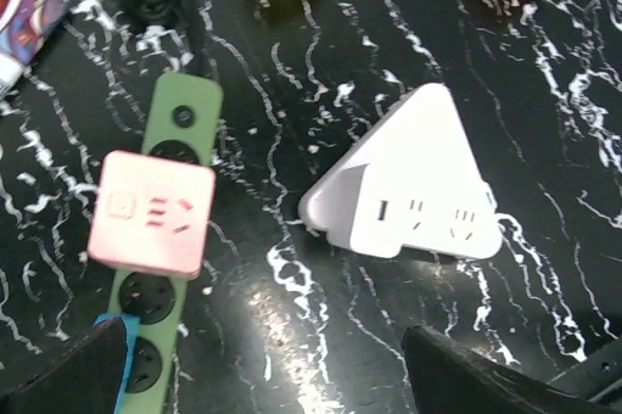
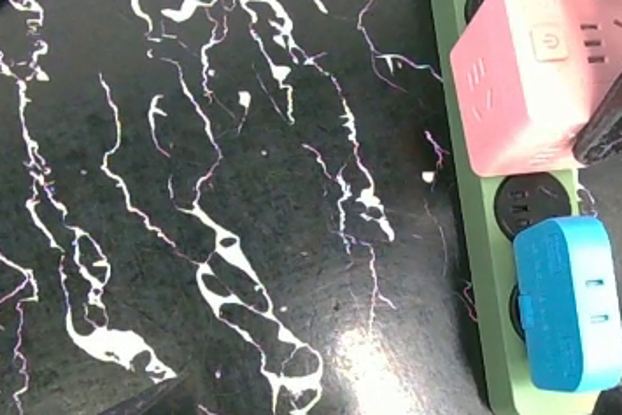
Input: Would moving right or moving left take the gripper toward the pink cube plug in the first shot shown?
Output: Left
